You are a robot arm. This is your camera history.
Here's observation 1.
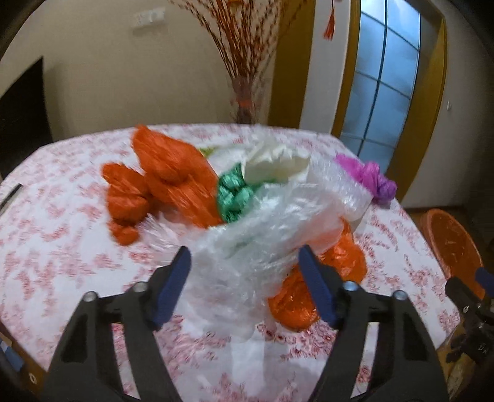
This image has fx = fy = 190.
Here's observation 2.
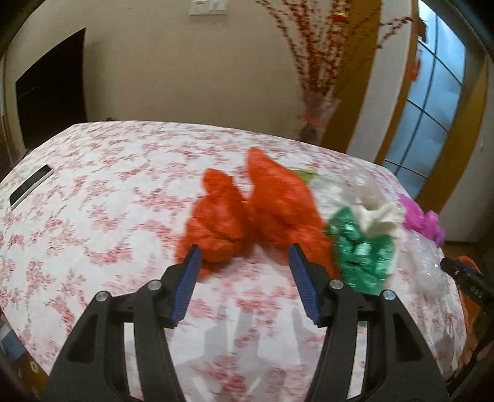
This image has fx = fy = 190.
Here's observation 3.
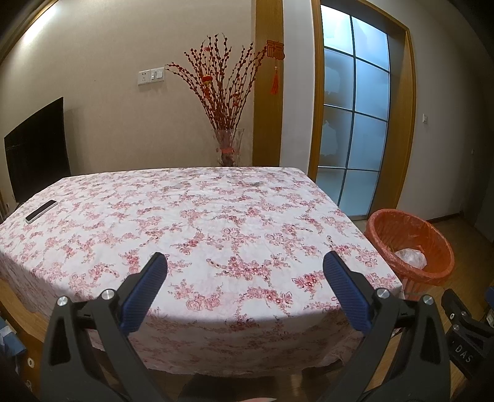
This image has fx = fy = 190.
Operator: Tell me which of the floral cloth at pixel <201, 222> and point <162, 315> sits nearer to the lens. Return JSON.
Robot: {"answer": "point <162, 315>"}
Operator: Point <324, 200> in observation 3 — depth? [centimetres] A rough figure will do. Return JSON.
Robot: {"answer_cm": 48}
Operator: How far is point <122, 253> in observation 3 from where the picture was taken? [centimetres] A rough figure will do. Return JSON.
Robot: {"answer_cm": 26}
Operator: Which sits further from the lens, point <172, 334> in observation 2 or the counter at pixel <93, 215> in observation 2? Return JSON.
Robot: {"answer": "counter at pixel <93, 215> in observation 2"}
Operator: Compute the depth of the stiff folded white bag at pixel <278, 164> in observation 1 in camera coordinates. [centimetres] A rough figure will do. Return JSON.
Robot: {"answer_cm": 19}
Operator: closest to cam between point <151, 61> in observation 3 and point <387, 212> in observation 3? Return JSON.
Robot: {"answer": "point <387, 212> in observation 3"}
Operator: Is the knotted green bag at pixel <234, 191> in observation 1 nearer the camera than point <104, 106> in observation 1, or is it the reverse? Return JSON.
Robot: {"answer": "knotted green bag at pixel <234, 191> in observation 1"}
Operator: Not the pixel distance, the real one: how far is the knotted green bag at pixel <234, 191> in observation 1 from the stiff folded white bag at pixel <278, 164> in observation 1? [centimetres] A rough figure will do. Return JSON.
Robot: {"answer_cm": 5}
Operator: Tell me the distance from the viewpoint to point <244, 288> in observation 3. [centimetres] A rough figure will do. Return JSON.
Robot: {"answer_cm": 23}
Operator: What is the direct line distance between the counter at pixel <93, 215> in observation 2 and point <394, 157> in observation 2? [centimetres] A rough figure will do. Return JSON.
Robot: {"answer_cm": 168}
